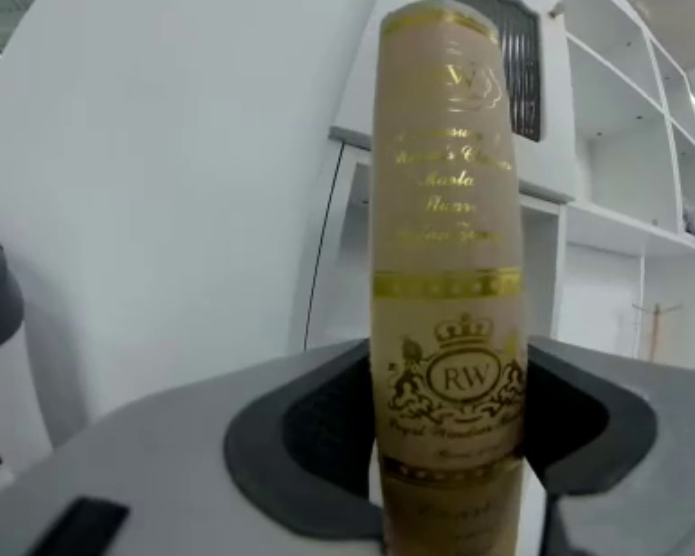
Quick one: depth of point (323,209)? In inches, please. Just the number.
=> 9.4
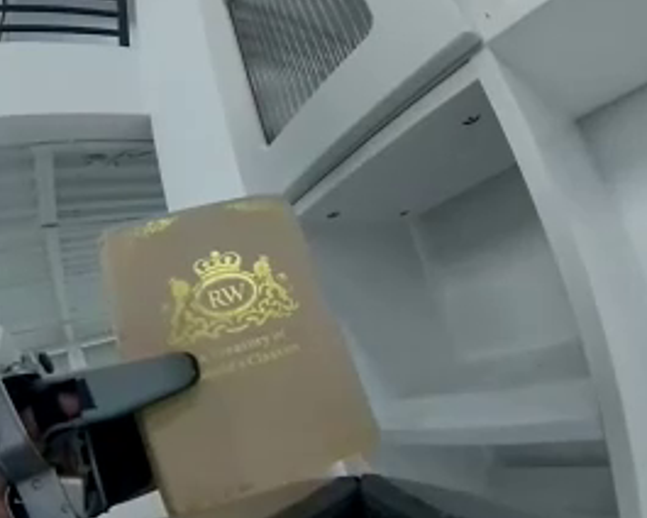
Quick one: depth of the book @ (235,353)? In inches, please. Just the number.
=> 10.0
